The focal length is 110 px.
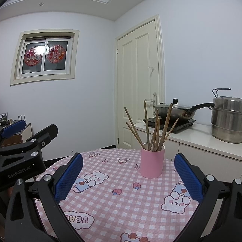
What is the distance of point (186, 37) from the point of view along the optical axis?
29.52 inches

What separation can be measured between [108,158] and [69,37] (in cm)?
193.8

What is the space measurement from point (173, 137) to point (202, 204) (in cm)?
56.9

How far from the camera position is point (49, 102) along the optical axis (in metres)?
1.389

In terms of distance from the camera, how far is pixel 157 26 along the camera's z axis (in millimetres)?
961

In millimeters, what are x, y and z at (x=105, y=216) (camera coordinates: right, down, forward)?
(-43, 229, 207)

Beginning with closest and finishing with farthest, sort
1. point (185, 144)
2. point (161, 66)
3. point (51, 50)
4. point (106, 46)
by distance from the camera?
point (185, 144)
point (161, 66)
point (51, 50)
point (106, 46)

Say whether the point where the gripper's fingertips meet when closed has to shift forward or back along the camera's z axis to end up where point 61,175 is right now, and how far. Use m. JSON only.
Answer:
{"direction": "back", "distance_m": 0.055}

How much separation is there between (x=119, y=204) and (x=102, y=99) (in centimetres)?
169.9

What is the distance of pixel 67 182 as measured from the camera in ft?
0.252

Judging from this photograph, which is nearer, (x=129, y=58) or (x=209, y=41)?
(x=209, y=41)

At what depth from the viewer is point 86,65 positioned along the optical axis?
1.577 metres

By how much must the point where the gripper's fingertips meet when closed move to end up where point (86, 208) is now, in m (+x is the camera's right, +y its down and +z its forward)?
(-0.103, 0.189, 0.098)

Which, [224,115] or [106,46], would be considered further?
[106,46]

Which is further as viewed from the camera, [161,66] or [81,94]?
[81,94]

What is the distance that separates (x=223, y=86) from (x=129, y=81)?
121.3 cm

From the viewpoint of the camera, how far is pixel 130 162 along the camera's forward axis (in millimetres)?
460

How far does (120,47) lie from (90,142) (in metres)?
1.643

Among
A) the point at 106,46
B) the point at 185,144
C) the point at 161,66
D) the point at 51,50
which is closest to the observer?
the point at 185,144

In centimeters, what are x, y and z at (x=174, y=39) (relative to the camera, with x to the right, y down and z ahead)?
(53.3, -84.3, 86.2)

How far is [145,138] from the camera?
2.416ft

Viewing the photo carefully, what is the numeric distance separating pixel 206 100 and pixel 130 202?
92.5 cm

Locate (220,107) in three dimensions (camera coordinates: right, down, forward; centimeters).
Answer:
(53.2, -7.2, 44.3)

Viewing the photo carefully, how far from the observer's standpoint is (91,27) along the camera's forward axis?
4.760 feet

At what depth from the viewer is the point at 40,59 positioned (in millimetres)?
1242

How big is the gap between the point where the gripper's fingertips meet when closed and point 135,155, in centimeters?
41.8

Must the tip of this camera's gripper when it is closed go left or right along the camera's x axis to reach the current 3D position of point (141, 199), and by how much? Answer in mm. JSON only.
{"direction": "right", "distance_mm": 43}
